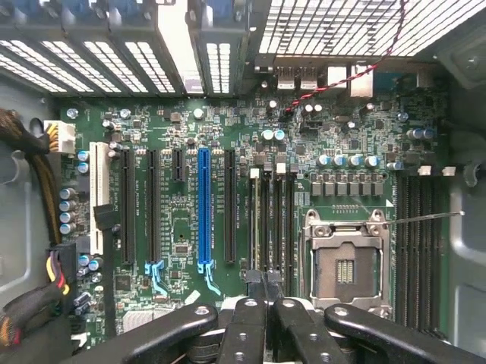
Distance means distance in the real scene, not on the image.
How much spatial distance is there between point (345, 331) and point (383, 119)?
0.688ft

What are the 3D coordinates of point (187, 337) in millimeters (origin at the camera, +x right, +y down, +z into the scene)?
(-17, 46, 90)

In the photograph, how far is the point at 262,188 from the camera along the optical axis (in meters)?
0.246

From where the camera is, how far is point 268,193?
24.6 cm

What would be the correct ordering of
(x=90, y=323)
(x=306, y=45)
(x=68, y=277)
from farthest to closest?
(x=90, y=323) > (x=68, y=277) > (x=306, y=45)

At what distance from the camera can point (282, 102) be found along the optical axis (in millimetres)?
248

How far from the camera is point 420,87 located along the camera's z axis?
230 mm

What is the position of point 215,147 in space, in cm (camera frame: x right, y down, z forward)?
(-2.1, -3.2, 24.7)

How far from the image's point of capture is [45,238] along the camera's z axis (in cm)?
23.2

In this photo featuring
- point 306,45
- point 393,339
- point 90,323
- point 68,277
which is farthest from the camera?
point 90,323

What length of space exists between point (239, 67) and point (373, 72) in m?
0.117

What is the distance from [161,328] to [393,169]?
22.7 cm

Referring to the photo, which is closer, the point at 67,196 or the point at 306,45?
the point at 306,45

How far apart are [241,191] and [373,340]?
0.170 metres

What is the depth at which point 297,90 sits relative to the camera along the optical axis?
242 mm

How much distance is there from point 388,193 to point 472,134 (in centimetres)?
7.8

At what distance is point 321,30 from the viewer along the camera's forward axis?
0.178 metres

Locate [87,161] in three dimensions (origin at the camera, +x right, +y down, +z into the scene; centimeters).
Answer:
(-12.3, -2.0, 23.6)

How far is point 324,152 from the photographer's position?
0.824 feet

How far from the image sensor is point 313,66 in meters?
0.229

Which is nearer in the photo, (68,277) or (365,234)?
(68,277)

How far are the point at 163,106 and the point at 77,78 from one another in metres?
0.066

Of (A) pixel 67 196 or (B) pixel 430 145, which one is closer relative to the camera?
(A) pixel 67 196
